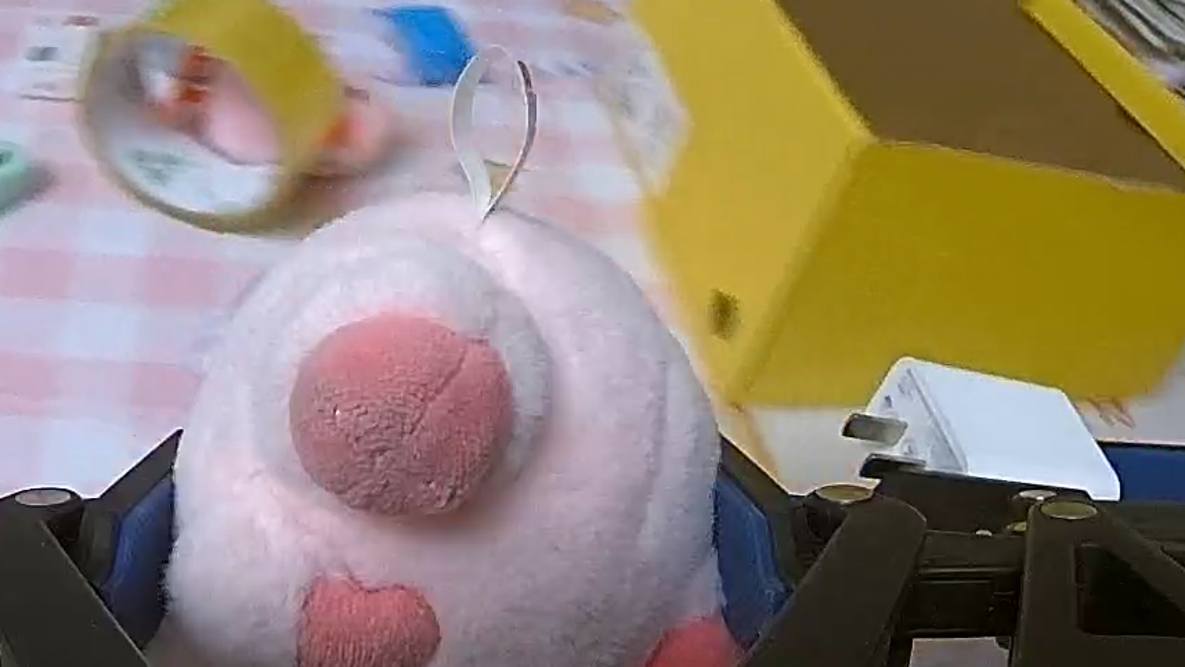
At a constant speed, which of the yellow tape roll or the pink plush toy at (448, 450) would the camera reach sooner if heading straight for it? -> the pink plush toy
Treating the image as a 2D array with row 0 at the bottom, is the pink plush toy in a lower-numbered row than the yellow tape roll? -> yes
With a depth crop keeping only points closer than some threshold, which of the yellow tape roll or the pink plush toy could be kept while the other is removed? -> the pink plush toy
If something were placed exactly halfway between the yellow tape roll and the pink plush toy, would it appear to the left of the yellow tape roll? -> no
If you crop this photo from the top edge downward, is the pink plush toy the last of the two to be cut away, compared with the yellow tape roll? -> yes
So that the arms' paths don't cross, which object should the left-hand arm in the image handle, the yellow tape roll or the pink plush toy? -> the yellow tape roll
